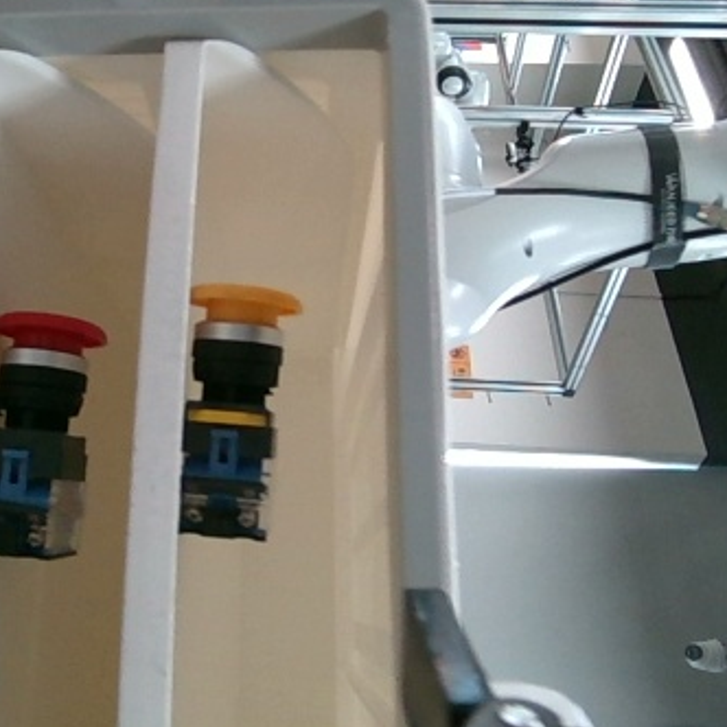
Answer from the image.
The left/right displacement of the drawer located at (x=298, y=231) relative to the tool tip is 3.0 cm right.
Along the camera's viewing axis, the drawer located at (x=298, y=231) is 34.5 cm out.
Relative to where the jaws point in the wrist view, the drawer located at (x=298, y=231) is 8.5 cm up.
